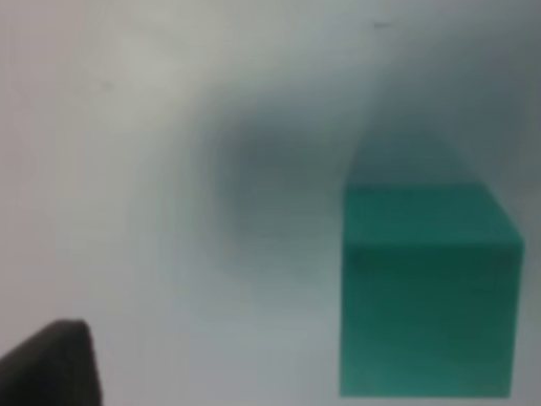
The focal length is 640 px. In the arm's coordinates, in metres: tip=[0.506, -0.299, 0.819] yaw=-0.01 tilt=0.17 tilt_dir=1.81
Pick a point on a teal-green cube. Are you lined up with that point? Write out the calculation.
Teal-green cube: at (432, 254)
Spot straight below the gripper: (337, 252)
Error right in the picture ≈ 0.019 m
Error up in the picture ≈ 0.011 m
Picture right, in the arm's axes = (cos(yaw), sin(yaw)) = (cos(-0.01), sin(-0.01)) = (1.000, -0.010)
Picture up, in the arm's axes = (-sin(yaw), cos(yaw)) = (0.010, 1.000)
Move = error right × picture right + error up × picture up = 0.019 × (1.000, -0.010) + 0.011 × (0.010, 1.000) = (0.019, 0.011) m
New position = tip + move = (0.506, -0.299) + (0.019, 0.011) = (0.525, -0.288) m
Distance to move = √(0.019² + 0.011²) = 0.022 m
Lined up (within 0.02 m)? 0.022 ≥ 0.02, so no
